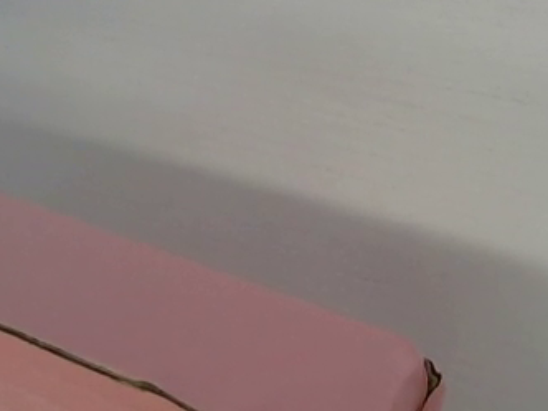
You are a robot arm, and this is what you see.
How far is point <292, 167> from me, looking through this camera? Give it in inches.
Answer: 9.6 in.
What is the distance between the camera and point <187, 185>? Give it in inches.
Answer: 9.7 in.
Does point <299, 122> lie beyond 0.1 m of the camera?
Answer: Yep.
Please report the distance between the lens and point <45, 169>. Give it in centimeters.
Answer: 26.0 cm.
